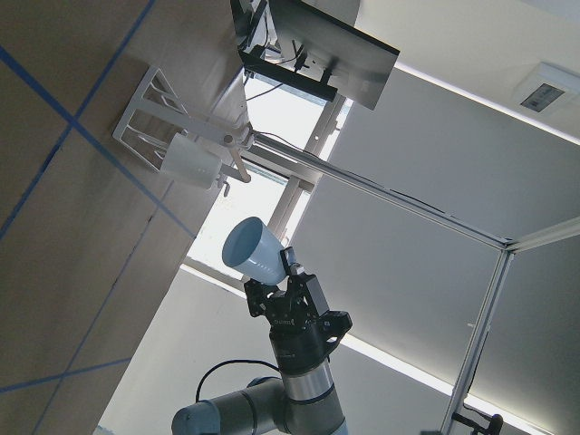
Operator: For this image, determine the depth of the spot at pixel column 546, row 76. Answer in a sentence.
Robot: The depth of the spot at pixel column 546, row 76 is 7.4 ft.
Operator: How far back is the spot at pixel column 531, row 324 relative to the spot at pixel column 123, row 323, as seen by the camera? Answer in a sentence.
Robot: The range offset of the spot at pixel column 531, row 324 beyond the spot at pixel column 123, row 323 is 4.8 ft.
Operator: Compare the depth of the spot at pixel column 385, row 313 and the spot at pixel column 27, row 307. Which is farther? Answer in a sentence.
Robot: Between the spot at pixel column 385, row 313 and the spot at pixel column 27, row 307, the greater distance from the camera belongs to the spot at pixel column 385, row 313.
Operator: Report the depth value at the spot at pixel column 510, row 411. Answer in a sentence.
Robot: In camera coordinates, the spot at pixel column 510, row 411 has a depth of 7.9 ft.
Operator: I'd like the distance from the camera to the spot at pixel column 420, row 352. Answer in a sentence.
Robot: In this image, the depth of the spot at pixel column 420, row 352 is roughly 8.1 ft.
